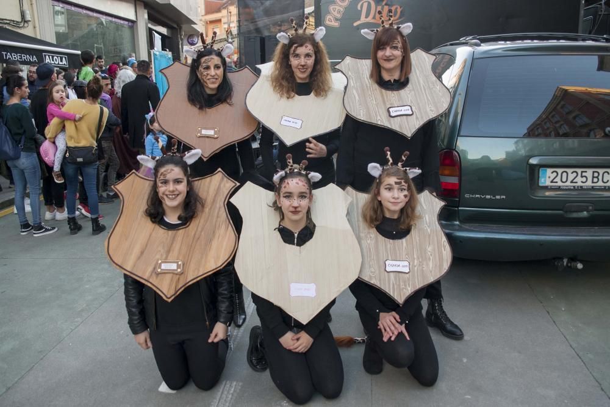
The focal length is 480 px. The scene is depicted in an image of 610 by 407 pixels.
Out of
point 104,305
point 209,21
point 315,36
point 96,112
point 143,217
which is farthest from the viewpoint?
point 209,21

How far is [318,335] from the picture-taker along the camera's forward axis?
2.60 meters

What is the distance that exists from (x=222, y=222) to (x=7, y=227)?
4365 millimetres

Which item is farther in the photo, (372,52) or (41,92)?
(41,92)

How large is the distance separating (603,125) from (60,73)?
23.2 feet

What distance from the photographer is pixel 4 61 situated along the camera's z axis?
7.00 m

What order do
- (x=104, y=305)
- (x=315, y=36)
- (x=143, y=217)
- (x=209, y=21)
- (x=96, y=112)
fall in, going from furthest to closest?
1. (x=209, y=21)
2. (x=96, y=112)
3. (x=104, y=305)
4. (x=315, y=36)
5. (x=143, y=217)

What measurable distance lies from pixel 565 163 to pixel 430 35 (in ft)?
16.3

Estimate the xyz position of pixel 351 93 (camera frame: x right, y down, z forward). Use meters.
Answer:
(0.28, -0.66, 2.86)

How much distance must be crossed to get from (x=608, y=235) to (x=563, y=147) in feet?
2.10

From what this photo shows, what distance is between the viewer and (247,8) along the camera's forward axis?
1033 cm

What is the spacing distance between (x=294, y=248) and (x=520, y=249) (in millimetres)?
1599

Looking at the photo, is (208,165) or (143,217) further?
(208,165)

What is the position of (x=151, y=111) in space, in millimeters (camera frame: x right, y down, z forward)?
(-2126, -1268, 6582)

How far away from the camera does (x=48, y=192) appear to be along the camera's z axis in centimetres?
580

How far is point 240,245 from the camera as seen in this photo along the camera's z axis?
2.48 meters

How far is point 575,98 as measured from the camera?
320 centimetres

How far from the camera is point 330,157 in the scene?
3.22 m

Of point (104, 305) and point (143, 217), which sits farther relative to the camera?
point (104, 305)

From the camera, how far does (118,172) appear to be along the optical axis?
7367 millimetres

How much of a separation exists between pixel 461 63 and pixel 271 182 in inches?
63.3

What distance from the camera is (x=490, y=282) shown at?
148 inches

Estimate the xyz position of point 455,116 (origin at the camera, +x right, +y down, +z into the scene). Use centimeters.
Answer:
(102, -59, 322)
